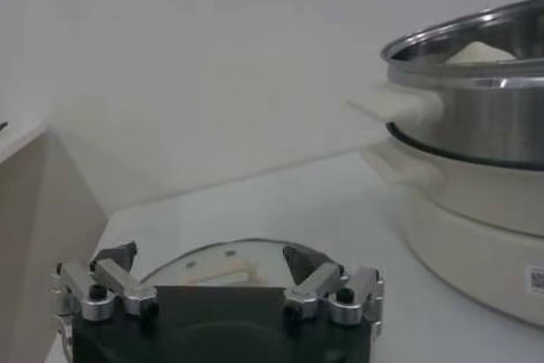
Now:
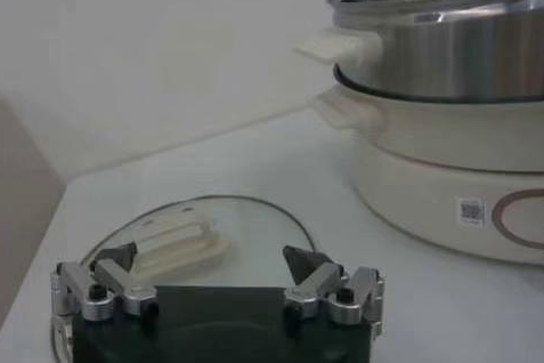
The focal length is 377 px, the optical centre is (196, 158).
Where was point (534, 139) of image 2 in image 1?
out of view
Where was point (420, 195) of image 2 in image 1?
[481, 258]
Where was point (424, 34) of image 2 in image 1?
[486, 98]
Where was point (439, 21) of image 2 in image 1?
[502, 86]
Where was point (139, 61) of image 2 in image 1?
[186, 101]
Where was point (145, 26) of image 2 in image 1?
[194, 69]
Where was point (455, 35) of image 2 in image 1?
[520, 101]
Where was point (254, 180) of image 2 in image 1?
[298, 226]
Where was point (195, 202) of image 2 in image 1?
[238, 245]
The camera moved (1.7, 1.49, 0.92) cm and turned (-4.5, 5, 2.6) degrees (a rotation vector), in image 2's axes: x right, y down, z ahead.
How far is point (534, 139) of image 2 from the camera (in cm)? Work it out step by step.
Same point in image 1: out of view, so can't triangulate
Estimated depth: about 24.0 cm
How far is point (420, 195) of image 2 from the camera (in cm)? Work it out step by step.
Same point in image 1: (481, 258)
Lens distortion: small
Corrected for the turn = (481, 258) rotated by (4.5, -5, -2.6) degrees = (432, 211)
Disparity in y = 211 - 195 = 16 px
Pixels from centre = 211 - 158 = 53 px
Depth = (focal length * move down - pixels from centre * move ahead) / disparity = (377 * 1.49 - 53 * 0.92) / 16 = (561.73 - 48.76) / 16 = 512.97 / 16 = 32.1 cm
